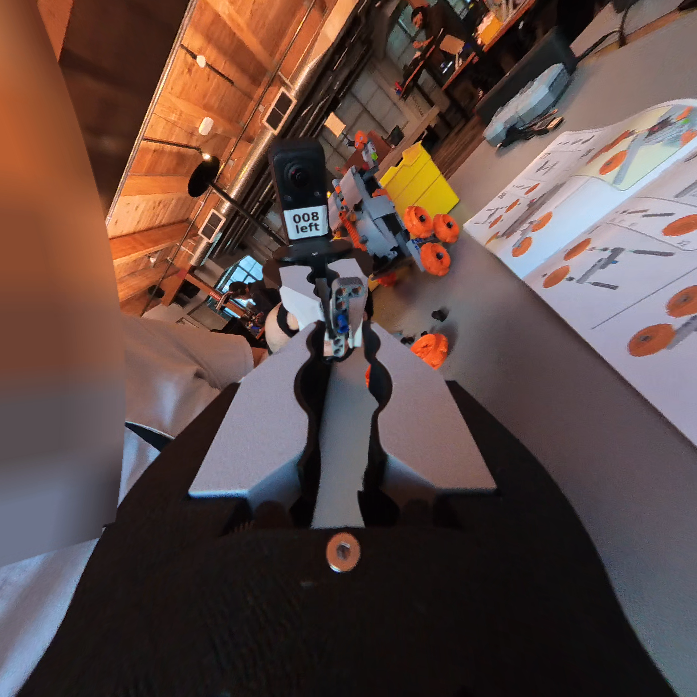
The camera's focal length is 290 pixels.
3D dist the surface at column 225, row 435 to the surface at column 180, row 49 (metres) = 5.51
less depth (the surface at column 477, row 38 vs the surface at column 93, row 112) = surface at column 93, row 112
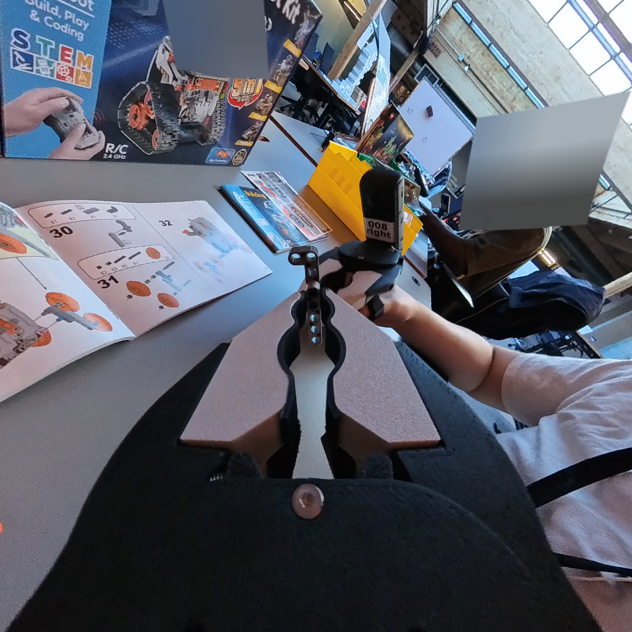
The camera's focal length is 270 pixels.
3D dist the surface at column 140, row 615 to the surface at column 163, row 322 (metres) = 0.20
less depth (the surface at column 77, row 348 vs the surface at column 41, row 455) = surface at column 41, row 455
